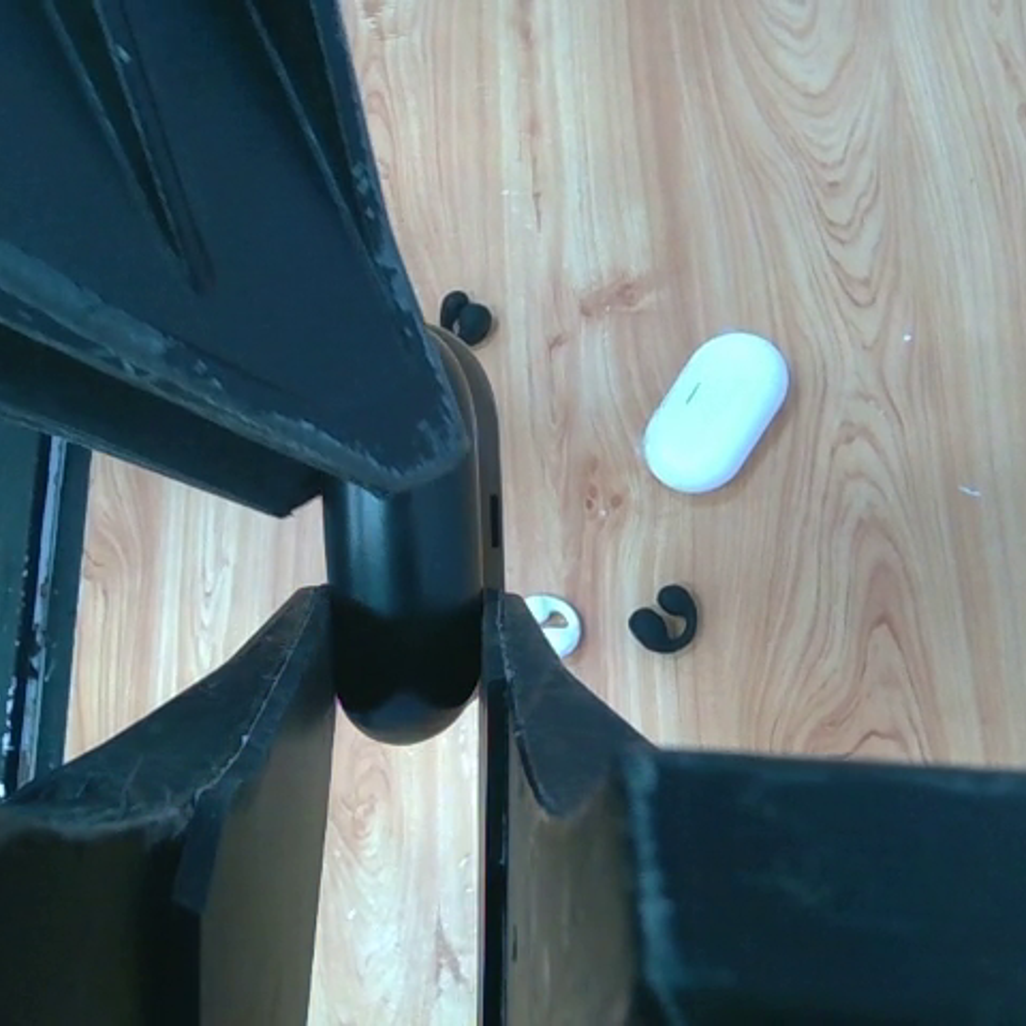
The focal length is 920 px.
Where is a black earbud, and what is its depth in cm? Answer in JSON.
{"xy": [650, 629], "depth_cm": 35.6}
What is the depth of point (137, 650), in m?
0.46
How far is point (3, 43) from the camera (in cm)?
8.2
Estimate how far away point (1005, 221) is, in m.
0.35
